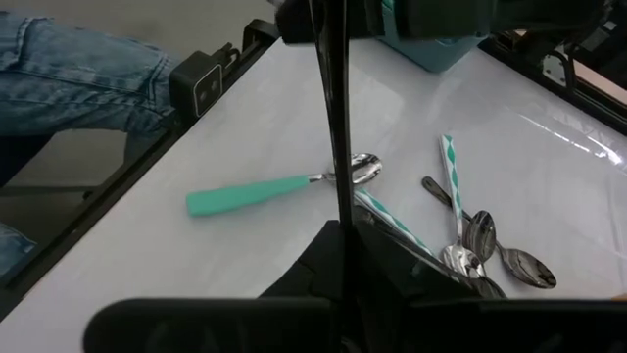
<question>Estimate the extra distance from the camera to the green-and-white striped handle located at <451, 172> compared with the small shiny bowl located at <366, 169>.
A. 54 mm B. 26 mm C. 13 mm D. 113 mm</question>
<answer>A. 54 mm</answer>
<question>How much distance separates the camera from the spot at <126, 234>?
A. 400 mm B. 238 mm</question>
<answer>B. 238 mm</answer>
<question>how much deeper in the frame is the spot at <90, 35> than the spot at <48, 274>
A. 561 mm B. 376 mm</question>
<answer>B. 376 mm</answer>
